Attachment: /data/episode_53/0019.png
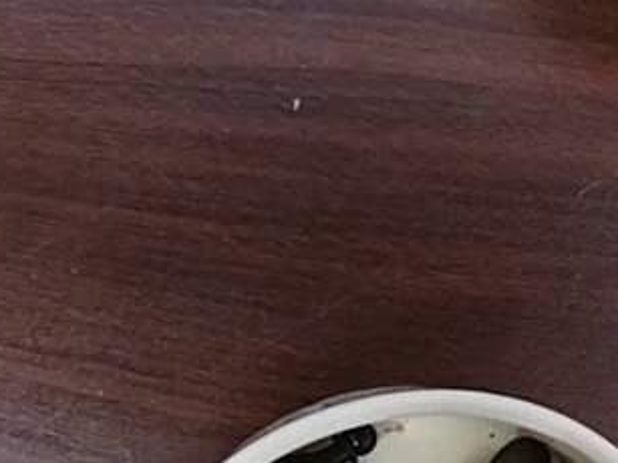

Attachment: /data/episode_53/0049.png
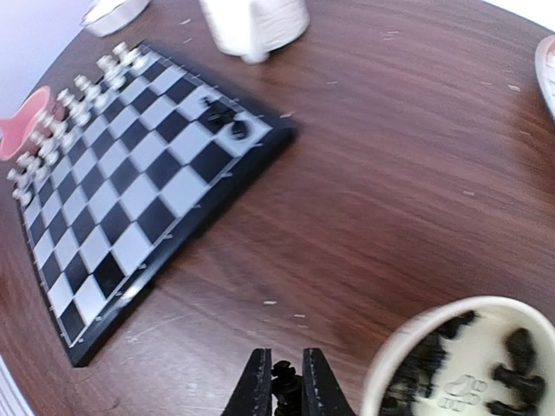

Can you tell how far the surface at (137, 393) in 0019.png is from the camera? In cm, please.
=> Around 16.4 cm.
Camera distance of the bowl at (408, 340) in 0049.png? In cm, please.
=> 13.2 cm.
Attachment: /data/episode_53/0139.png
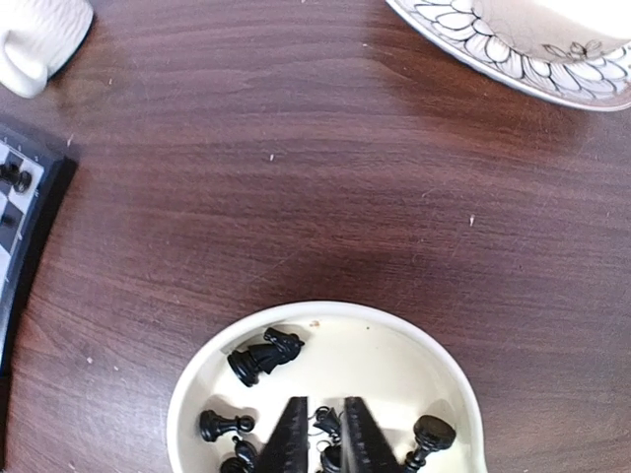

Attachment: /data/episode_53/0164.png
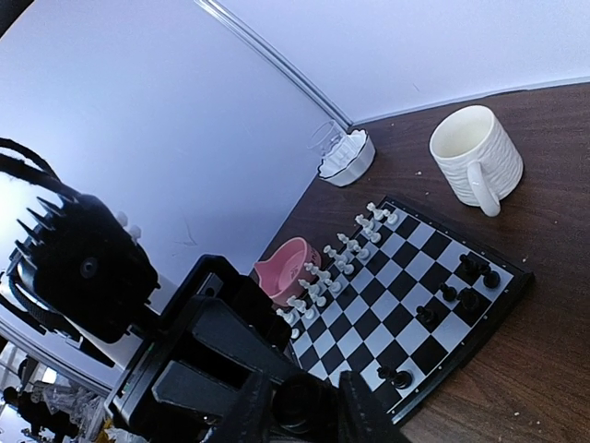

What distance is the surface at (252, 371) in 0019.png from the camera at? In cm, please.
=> Estimated at 16.5 cm.
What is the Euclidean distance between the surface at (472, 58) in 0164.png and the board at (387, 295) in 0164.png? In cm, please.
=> Close to 41.6 cm.
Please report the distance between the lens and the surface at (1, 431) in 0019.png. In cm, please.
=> Roughly 16.2 cm from the viewpoint.
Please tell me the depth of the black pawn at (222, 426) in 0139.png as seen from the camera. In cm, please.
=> Its depth is about 12.9 cm.
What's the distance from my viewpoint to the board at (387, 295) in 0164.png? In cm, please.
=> That's 36.1 cm.
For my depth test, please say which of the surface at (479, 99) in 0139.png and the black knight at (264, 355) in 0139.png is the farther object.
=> The surface at (479, 99) in 0139.png, I'd say.
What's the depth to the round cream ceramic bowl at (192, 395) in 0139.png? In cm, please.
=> Somewhere near 12.4 cm.
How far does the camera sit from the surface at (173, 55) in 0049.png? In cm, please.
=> That's 29.2 cm.
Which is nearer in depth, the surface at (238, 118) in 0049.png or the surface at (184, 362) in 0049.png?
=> That would be the surface at (184, 362) in 0049.png.
